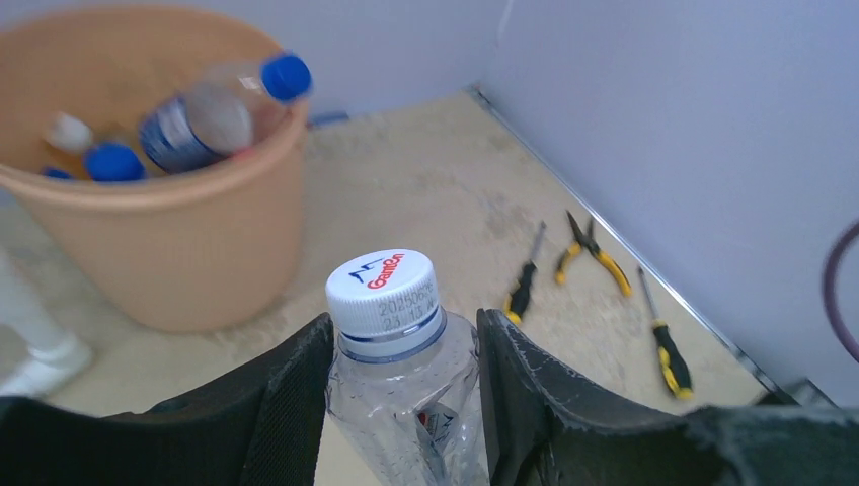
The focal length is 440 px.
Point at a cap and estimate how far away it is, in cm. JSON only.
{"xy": [380, 288], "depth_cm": 12.4}
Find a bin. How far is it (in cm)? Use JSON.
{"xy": [183, 242], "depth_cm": 32.3}
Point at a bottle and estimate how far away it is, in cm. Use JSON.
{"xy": [225, 113], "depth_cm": 32.6}
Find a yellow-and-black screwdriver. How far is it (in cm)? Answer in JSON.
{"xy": [675, 370], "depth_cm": 53.9}
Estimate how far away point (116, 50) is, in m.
0.398
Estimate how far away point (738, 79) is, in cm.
52.9
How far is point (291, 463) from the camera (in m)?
0.096
